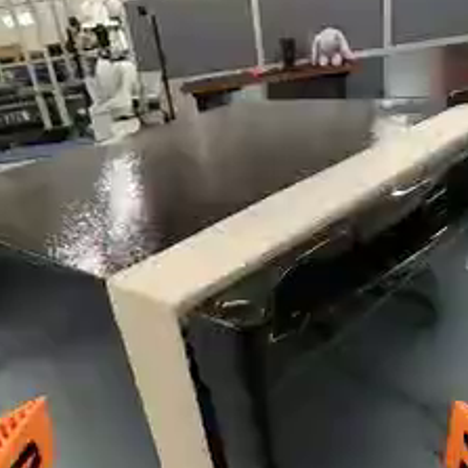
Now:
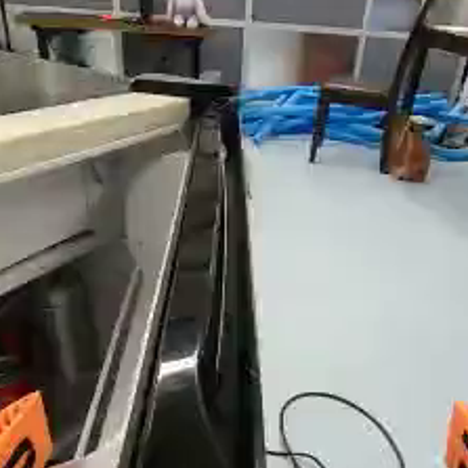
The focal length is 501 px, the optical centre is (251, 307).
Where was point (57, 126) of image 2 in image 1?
[459, 140]
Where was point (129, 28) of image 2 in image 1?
[275, 78]
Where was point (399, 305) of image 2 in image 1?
out of view
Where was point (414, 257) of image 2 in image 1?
out of view
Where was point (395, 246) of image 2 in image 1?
out of view
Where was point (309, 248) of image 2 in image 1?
out of view
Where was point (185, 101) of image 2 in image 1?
out of view
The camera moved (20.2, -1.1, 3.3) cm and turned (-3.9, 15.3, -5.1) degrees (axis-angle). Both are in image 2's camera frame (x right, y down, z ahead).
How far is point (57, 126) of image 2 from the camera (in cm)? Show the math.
In image 1: (459, 140)
Lens distortion: small
Without the rotation = (459, 140) rotated by (3.9, -15.3, 5.1) degrees = (332, 128)
Disparity in x = 332 - 57 = 275 px
Pixels from centre = 332 - 251 = 81 px
Depth = (focal length · move right - pixels from centre · move ahead) / disparity = (501 · 20.2 - 81 · 3.3) / 275 = (10120.2 - 267.3) / 275 = 9852.9 / 275 = 35.8 cm
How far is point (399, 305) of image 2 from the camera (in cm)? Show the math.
In image 1: out of view, so can't triangulate
Depth ≈ 175.0 cm
